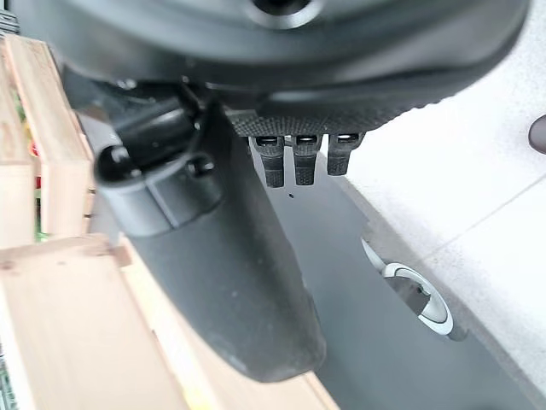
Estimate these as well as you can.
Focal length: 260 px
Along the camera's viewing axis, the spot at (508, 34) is 4.4 cm out.
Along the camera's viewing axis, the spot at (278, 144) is 13.8 cm out.
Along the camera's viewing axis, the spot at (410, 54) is 4.4 cm out.
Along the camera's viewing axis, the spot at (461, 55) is 4.5 cm out.
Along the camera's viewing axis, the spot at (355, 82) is 4.9 cm out.
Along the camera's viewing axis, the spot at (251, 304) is 6.6 cm out.
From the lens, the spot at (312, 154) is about 15.0 cm away.
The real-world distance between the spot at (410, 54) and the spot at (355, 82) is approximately 1.0 cm.
